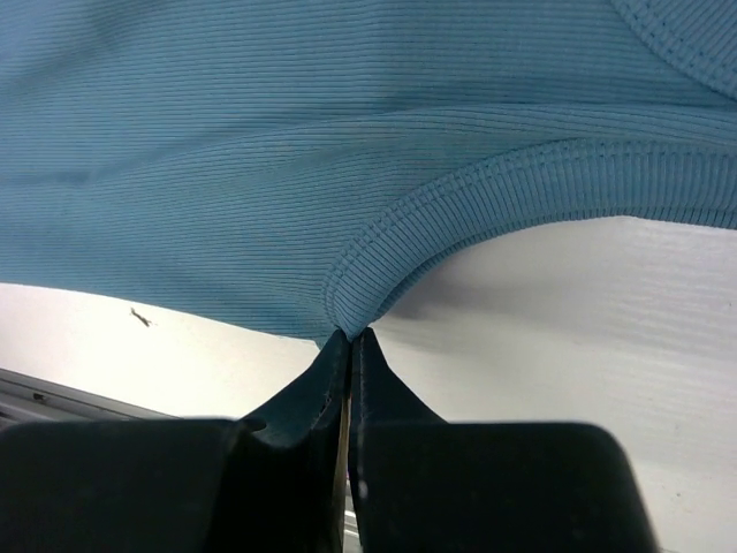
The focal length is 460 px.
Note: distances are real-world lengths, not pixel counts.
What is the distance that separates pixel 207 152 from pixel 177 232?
3.7 cm

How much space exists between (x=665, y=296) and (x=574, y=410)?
54 millimetres

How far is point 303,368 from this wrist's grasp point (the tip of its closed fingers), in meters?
0.06

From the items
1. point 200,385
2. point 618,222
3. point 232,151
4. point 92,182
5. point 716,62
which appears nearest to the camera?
point 716,62

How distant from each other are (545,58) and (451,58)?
2.4 centimetres

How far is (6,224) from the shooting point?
218mm

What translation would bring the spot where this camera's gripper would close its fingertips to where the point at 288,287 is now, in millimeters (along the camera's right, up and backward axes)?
(-25, 16, -16)

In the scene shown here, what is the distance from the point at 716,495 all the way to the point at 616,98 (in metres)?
0.15

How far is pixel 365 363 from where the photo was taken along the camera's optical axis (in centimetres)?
10.8

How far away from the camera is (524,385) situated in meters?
0.17

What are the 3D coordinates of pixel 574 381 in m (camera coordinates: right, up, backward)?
(0.072, -0.036, -0.159)

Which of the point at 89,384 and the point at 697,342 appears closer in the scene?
the point at 697,342

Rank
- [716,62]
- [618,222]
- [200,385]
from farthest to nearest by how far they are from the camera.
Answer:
[200,385], [618,222], [716,62]

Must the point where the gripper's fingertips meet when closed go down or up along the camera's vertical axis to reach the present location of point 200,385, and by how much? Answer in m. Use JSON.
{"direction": "down", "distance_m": 0.037}

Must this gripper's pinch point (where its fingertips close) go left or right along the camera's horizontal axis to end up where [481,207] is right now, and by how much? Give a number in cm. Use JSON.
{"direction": "right", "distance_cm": 3.7}

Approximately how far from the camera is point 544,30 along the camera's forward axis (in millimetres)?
112

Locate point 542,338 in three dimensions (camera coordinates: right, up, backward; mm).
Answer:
(59, -20, -155)

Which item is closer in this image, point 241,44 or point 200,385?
point 241,44

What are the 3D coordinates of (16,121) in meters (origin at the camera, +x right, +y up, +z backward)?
(-0.151, 0.067, -0.192)

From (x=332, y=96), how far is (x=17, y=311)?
25.2cm

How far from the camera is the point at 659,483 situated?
16.7 centimetres

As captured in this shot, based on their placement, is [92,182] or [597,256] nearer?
[597,256]

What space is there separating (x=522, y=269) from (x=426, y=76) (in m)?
0.07

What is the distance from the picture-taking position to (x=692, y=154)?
10.8cm

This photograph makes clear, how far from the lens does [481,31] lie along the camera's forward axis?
116 millimetres

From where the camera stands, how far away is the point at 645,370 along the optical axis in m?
0.15

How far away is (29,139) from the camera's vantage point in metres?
0.19
